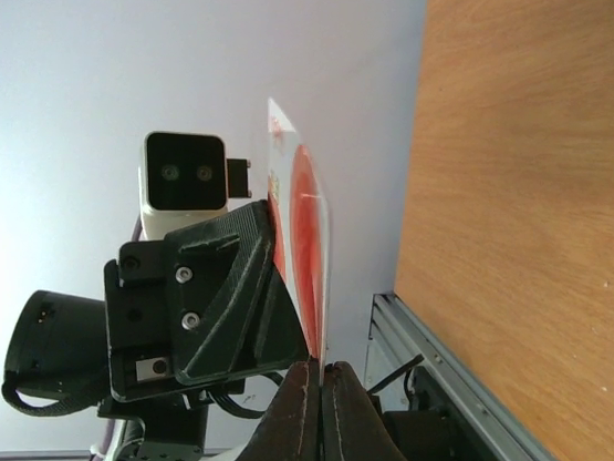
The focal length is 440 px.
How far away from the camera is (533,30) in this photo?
1.091ft

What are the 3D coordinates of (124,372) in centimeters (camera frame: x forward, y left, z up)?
(18.7, 7.8, -6.1)

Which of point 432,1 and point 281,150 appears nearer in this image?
point 281,150

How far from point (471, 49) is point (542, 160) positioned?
0.175m

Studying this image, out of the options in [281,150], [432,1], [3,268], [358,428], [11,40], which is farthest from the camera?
[3,268]

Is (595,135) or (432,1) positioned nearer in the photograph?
(595,135)

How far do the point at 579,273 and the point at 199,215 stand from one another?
0.238 meters

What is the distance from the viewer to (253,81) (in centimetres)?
62.7

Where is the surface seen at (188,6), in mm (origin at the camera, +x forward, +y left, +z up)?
(598, 163, 308)

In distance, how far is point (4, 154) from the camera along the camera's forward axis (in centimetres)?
61.4

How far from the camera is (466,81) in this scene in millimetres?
442

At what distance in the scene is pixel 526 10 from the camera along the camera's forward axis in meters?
0.344

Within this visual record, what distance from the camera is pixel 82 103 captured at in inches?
23.96

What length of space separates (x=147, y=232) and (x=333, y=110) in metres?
0.473

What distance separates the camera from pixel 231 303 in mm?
157

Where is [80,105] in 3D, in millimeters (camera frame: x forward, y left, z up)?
(609, 316, 173)

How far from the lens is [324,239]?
0.106 metres

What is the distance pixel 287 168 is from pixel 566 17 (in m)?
0.287

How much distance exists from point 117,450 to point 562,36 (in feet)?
1.362

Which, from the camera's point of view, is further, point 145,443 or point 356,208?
point 356,208

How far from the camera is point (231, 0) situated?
60.3 cm

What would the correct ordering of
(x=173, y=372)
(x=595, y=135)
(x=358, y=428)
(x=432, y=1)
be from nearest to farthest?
(x=358, y=428) → (x=173, y=372) → (x=595, y=135) → (x=432, y=1)

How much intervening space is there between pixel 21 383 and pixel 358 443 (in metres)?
0.249
